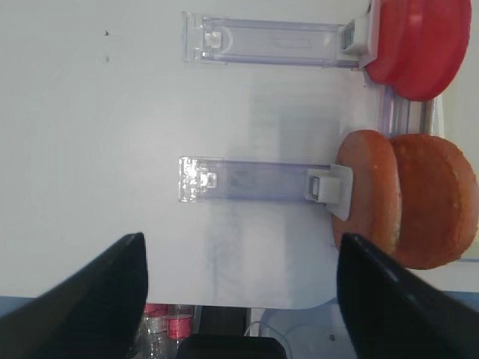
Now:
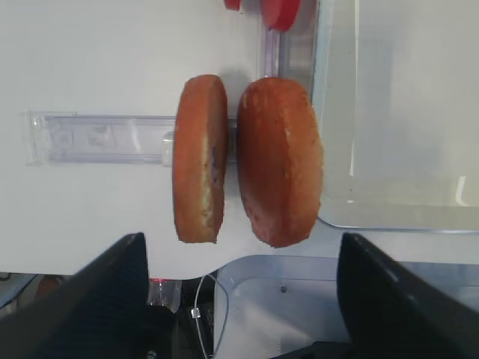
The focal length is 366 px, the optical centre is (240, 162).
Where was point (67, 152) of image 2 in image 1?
[212, 192]
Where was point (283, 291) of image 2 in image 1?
[332, 339]
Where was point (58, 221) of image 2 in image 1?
[193, 253]
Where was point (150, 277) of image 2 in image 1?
[270, 307]
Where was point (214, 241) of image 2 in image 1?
hidden
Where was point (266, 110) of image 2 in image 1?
[422, 157]
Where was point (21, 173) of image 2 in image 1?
[168, 209]
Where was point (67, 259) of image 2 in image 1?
[196, 290]
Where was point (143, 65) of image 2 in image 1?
[284, 122]
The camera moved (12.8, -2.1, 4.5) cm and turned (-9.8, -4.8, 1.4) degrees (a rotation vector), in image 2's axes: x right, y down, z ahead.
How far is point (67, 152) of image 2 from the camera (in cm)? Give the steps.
Match in image 1: (212, 192)
Lens distortion: small
Without the rotation = (212, 192) rotated by (9.8, 4.8, -1.4) degrees = (243, 130)
Parallax in x = 243 - 67 = 176 px
Pixels from centre = 243 - 240 = 3 px
Depth = (focal length * move right - pixels from centre * move ahead) / parallax = (366 * 12.8 - 3 * 4.5) / 176 = (4684.8 - 13.5) / 176 = 4671.3 / 176 = 26.5 cm
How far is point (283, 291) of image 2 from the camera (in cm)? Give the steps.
Match in image 1: (332, 339)
Lens distortion: small
Without the rotation = (332, 339) rotated by (9.8, 4.8, -1.4) degrees = (362, 268)
Parallax in x = 362 - 283 = 79 px
Pixels from centre = 362 - 240 = 122 px
Depth = (focal length * move right - pixels from centre * move ahead) / parallax = (366 * 12.8 - 122 * 4.5) / 79 = (4684.8 - 549) / 79 = 4135.8 / 79 = 52.4 cm
